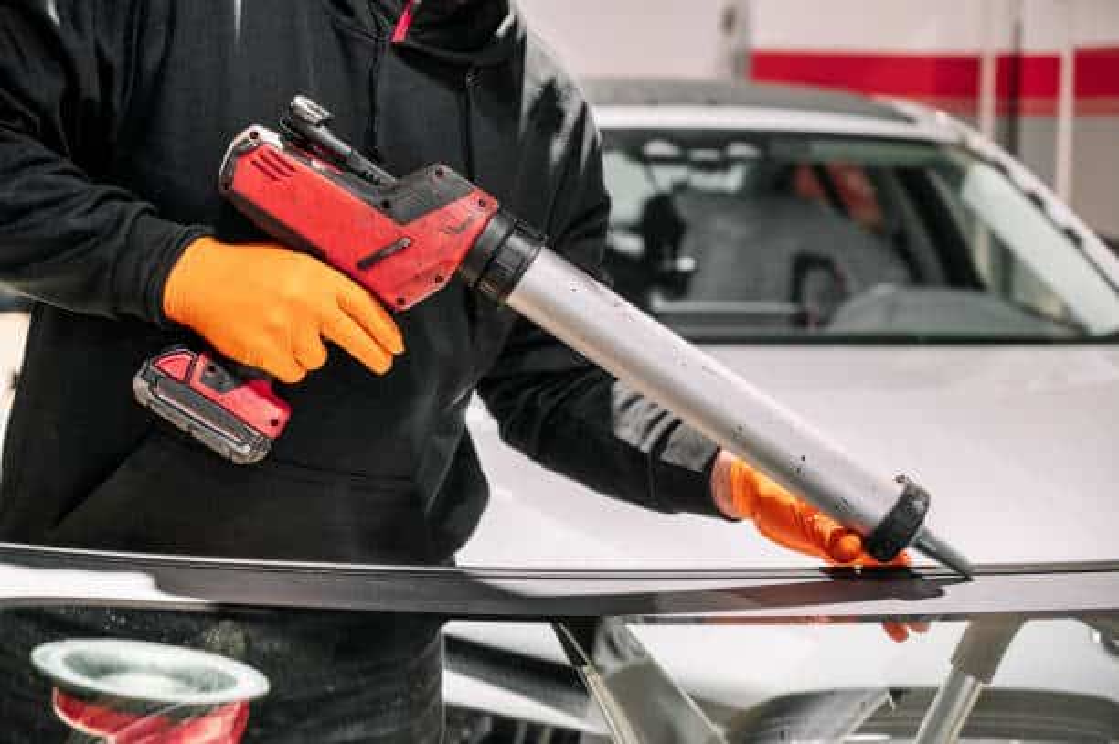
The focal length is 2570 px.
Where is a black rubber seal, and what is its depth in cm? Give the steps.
Pixel: (900, 523)
Opposite edges: (876, 560), (922, 488)
Span in the image = √((922 − 876)² + (560 − 488)²) = 85 px
Actual span ≈ 6.0 cm
Distance from the camera = focal length × actual span / span in the image = 2570 × 6.0 / 85 = 181.4 cm
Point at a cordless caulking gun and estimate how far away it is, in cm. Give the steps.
Pixel: (501, 273)
Opposite edges: (223, 192), (969, 565)
Span in the image = √((969 − 223)² + (565 − 192)²) = 834 px
Actual span ≈ 59.1 cm
Distance from the camera = focal length × actual span / span in the image = 2570 × 59.1 / 834 = 182.1 cm
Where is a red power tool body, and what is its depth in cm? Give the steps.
Pixel: (335, 233)
Opposite edges: (174, 423), (430, 167)
Span in the image = √((430 − 174)² + (423 − 167)²) = 362 px
Actual span ≈ 25.8 cm
Distance from the camera = focal length × actual span / span in the image = 2570 × 25.8 / 362 = 183.2 cm
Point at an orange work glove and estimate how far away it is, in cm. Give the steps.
Pixel: (277, 308)
Opposite edges: (167, 278), (403, 344)
Span in the image = √((403 − 167)² + (344 − 278)²) = 245 px
Actual span ≈ 17.4 cm
Distance from the camera = focal length × actual span / span in the image = 2570 × 17.4 / 245 = 182.5 cm
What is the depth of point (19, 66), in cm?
182.5
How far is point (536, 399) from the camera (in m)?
2.184
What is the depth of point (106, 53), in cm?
186.5
